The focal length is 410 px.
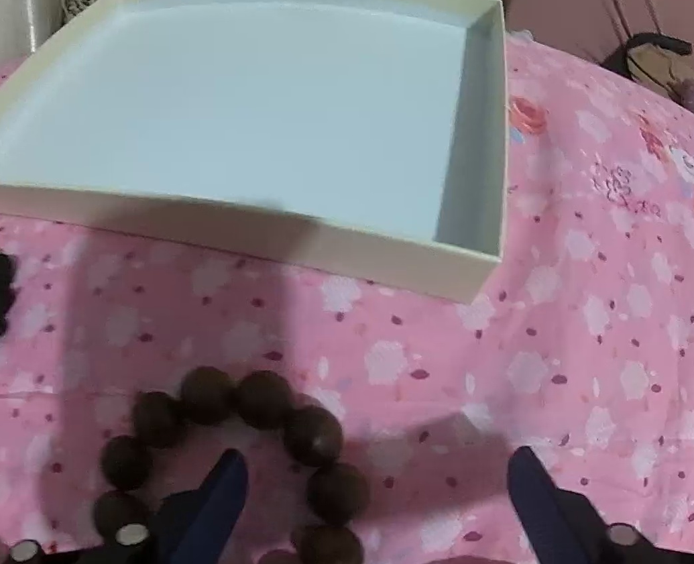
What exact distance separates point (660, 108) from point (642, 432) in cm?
27.0

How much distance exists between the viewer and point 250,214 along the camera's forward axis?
13.5 centimetres

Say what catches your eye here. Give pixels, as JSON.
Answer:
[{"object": "brown bead bracelet", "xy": [267, 423]}]

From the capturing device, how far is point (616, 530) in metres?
0.06

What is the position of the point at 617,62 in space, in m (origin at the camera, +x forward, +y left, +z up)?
(0.702, -0.599, 0.536)

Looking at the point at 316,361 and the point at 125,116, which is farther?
the point at 125,116

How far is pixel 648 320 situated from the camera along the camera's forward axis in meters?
0.15

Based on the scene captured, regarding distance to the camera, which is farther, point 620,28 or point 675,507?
point 620,28

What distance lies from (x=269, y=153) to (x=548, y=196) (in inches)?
5.21

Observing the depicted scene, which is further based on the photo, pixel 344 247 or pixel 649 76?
pixel 649 76

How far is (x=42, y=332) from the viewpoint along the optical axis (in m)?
0.14

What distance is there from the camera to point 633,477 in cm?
11.6

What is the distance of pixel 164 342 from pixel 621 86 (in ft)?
1.14

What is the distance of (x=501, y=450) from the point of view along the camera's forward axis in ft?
0.41

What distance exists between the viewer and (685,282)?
155mm

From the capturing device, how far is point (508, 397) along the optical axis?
0.441 feet

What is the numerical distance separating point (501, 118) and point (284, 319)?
130mm

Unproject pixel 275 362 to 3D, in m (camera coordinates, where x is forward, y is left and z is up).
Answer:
(0.141, 0.025, -0.028)
